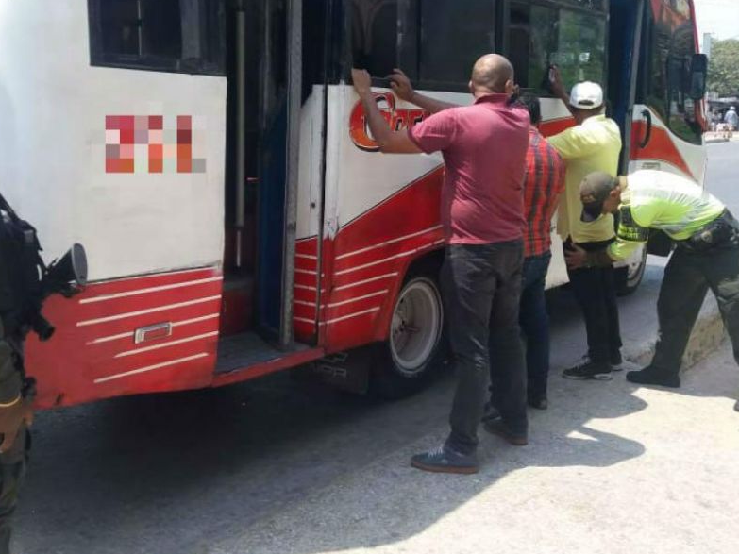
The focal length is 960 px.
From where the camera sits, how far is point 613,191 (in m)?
5.55

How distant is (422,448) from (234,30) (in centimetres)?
224

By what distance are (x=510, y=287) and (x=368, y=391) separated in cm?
135

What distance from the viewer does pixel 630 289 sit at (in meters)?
8.89

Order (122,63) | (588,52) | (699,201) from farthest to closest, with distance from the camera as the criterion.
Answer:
(588,52) → (699,201) → (122,63)

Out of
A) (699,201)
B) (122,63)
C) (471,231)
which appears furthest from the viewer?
(699,201)

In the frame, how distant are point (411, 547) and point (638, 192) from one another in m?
2.65

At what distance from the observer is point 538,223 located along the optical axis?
521cm

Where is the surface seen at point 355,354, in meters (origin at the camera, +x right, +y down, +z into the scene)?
(-0.08, 0.43, 5.39)

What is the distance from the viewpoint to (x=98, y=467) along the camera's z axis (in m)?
4.63

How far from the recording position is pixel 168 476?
458 centimetres

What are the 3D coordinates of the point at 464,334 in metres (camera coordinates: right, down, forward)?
(0.45, 0.27, 4.51)

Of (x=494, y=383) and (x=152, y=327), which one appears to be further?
(x=494, y=383)

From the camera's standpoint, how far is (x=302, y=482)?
4521 mm

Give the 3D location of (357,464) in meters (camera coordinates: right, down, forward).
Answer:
(-0.06, 0.93, 4.78)

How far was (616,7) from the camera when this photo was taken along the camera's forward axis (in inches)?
295

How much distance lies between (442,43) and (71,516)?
3070mm

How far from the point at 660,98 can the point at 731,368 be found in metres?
2.45

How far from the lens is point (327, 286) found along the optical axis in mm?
4715

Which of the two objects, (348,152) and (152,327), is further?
(348,152)

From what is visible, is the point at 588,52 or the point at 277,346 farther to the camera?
the point at 588,52

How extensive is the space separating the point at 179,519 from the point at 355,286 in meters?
1.46

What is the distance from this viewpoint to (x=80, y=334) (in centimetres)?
356
